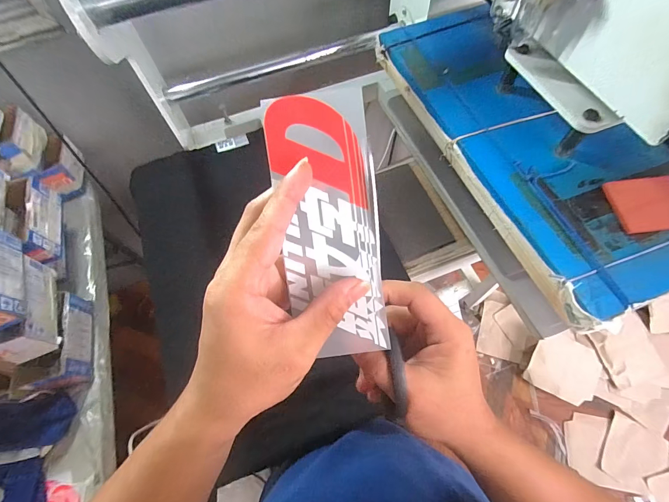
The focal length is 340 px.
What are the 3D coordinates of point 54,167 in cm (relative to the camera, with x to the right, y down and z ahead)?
(-65.0, -19.3, 78.5)

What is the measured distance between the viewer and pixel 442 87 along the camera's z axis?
1.913 feet

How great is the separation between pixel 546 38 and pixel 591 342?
4.324ft

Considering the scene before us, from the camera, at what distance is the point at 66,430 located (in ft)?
1.93

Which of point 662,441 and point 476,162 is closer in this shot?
point 476,162

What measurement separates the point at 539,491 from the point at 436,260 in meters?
0.46

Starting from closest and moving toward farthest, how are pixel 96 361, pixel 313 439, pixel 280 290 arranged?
pixel 280 290, pixel 313 439, pixel 96 361

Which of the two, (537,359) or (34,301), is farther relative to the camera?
(537,359)

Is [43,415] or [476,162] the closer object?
[476,162]

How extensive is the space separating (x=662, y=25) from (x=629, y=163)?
0.20 meters

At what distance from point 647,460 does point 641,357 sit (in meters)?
0.36

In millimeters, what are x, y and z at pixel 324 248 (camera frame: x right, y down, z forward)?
(-6, -1, 212)

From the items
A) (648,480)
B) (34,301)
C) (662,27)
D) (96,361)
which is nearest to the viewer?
(662,27)

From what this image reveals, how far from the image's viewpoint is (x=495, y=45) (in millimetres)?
612

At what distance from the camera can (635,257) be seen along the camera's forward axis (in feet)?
1.36

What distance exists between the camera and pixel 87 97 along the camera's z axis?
876mm

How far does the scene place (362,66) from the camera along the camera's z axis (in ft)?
3.38

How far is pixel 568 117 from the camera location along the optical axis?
45.7 cm

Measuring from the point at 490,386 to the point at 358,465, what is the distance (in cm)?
116.5

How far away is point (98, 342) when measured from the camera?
673 millimetres

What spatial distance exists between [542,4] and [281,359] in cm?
50.4

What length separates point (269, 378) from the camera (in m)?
0.18

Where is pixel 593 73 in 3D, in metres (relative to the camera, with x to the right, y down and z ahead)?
(0.318, -0.217, 0.411)
